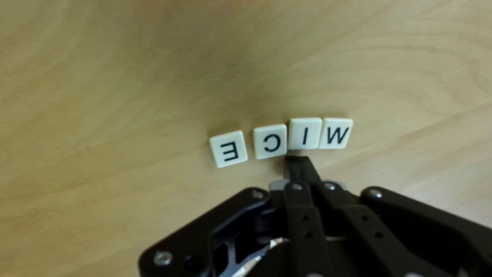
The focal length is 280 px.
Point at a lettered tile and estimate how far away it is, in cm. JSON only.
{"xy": [228, 145], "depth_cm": 15.3}
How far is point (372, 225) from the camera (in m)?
0.094
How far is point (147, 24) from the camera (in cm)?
12.0
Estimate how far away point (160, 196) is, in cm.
16.3
